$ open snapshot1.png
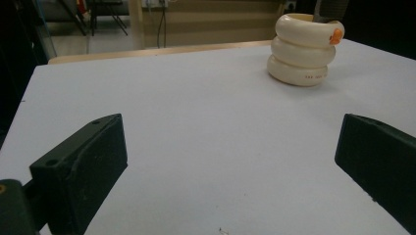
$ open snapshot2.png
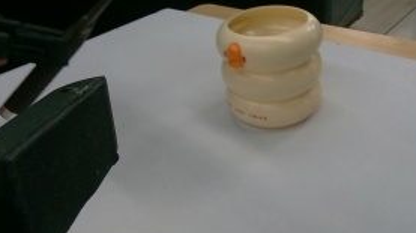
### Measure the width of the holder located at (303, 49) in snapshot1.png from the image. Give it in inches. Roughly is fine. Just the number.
4

